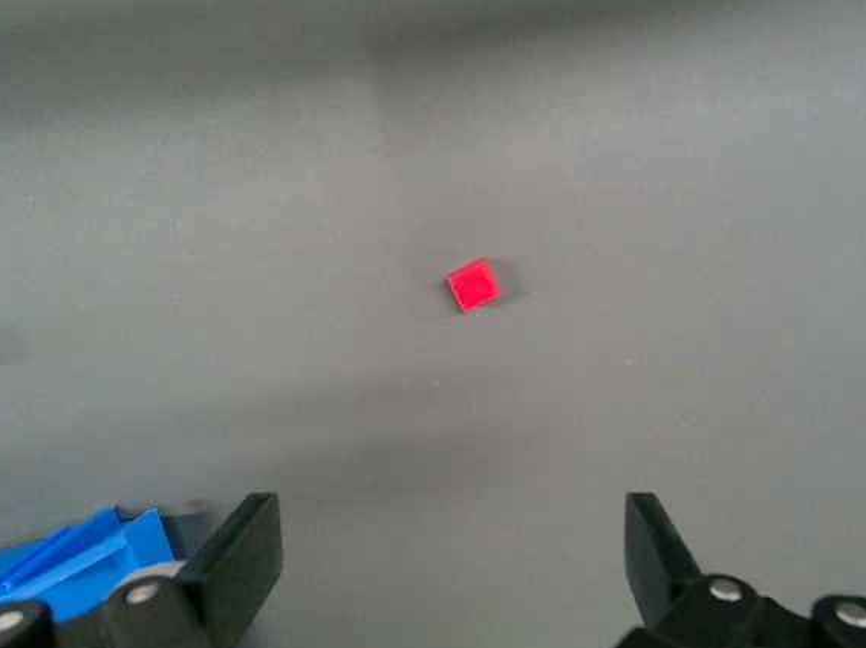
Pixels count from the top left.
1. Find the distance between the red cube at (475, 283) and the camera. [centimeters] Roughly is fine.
56 centimeters.
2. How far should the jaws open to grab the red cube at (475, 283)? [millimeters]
43 millimeters.
